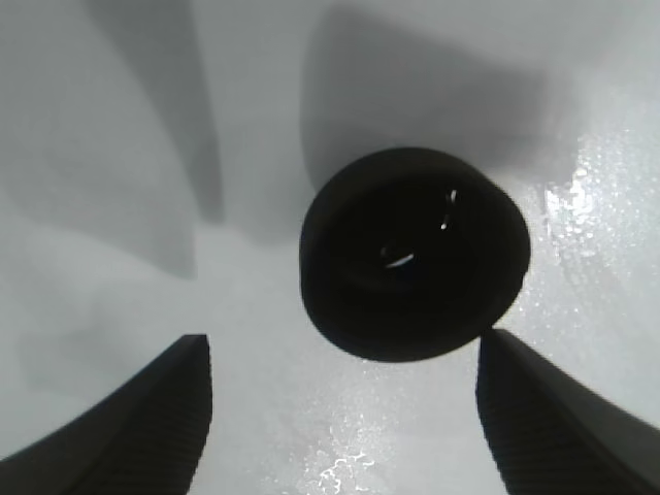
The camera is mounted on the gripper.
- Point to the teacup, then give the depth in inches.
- <414, 254>, 6 in
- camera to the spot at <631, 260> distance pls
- Roughly 6 in.
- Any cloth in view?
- No.
